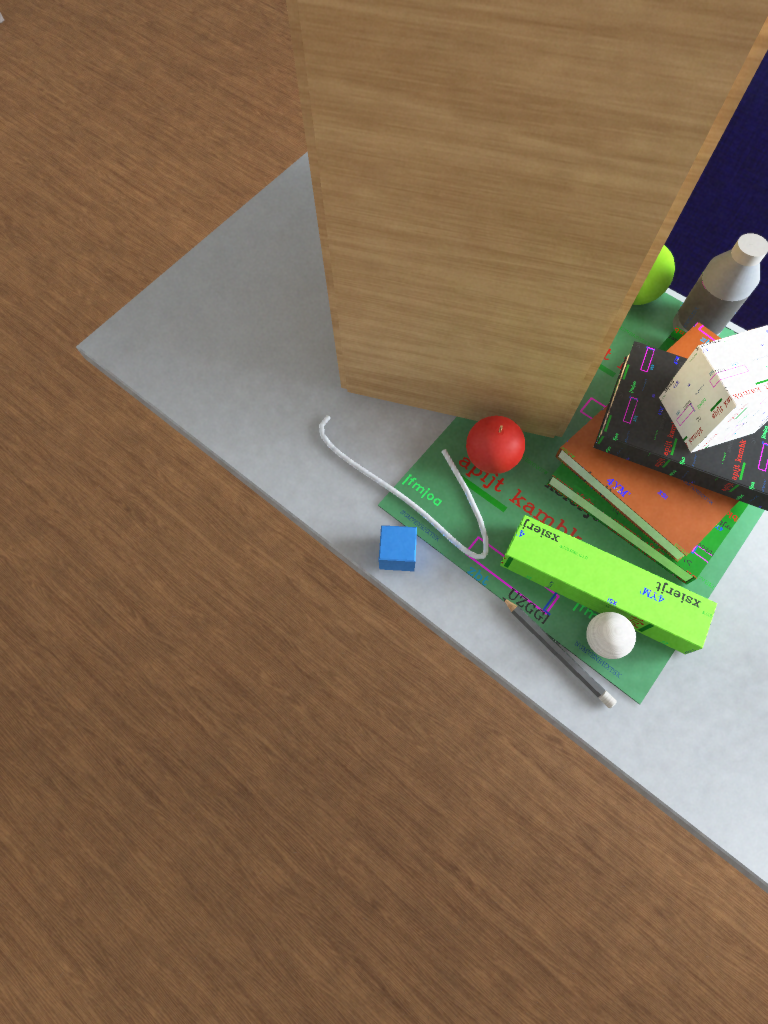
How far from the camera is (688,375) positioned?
544mm

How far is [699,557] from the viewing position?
0.584 m

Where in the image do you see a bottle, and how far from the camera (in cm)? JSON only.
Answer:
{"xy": [723, 286], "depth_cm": 62.4}

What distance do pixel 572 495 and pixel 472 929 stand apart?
1.130m

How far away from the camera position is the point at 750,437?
1.903ft

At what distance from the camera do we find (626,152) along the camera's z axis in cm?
35.7

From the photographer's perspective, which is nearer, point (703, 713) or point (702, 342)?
point (703, 713)

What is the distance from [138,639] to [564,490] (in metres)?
1.265

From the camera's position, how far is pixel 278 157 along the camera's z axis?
2.172 meters

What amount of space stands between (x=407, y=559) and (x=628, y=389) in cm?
27.9

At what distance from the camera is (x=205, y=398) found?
0.689 meters

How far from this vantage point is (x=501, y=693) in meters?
1.471

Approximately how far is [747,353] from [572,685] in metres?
0.331

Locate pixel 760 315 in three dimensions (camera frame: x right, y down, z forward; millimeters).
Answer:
(596, -311, 954)

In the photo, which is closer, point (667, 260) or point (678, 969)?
point (667, 260)

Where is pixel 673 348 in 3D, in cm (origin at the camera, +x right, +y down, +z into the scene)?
(31.3, -17.7, 65.1)

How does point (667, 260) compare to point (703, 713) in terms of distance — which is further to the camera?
point (667, 260)

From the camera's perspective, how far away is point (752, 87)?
738 mm
